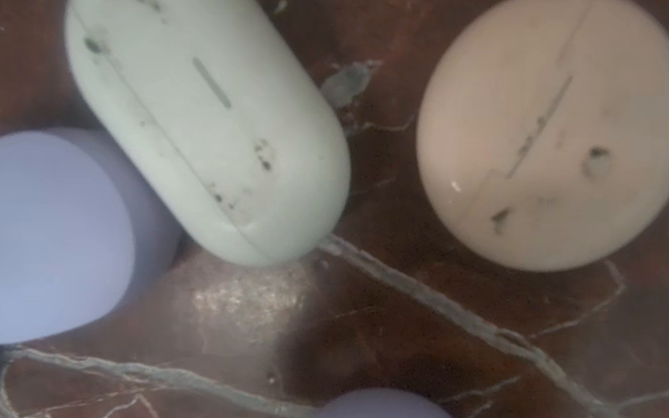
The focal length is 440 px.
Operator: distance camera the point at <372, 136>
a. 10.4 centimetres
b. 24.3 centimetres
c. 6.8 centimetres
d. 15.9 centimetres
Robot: a. 10.4 centimetres
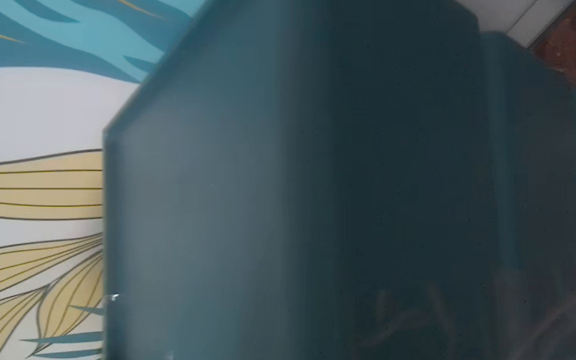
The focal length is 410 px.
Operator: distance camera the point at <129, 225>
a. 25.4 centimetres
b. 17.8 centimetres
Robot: b. 17.8 centimetres
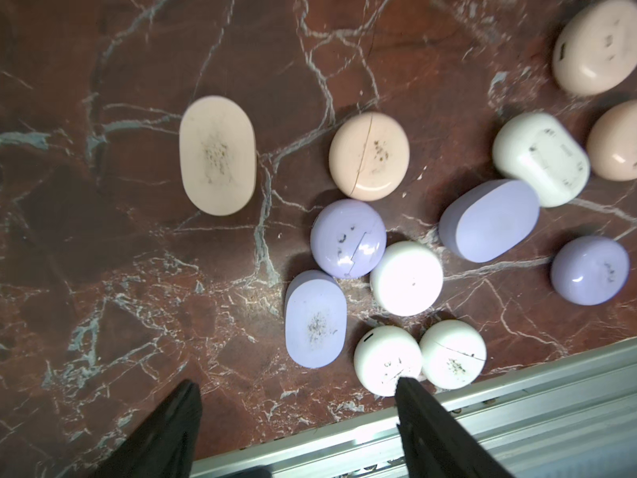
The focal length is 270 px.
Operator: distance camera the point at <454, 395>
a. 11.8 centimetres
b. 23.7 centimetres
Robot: b. 23.7 centimetres
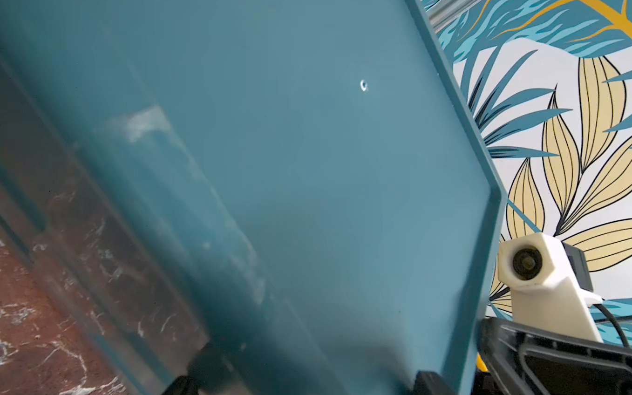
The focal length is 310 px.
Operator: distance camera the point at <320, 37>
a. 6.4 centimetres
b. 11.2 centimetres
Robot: b. 11.2 centimetres
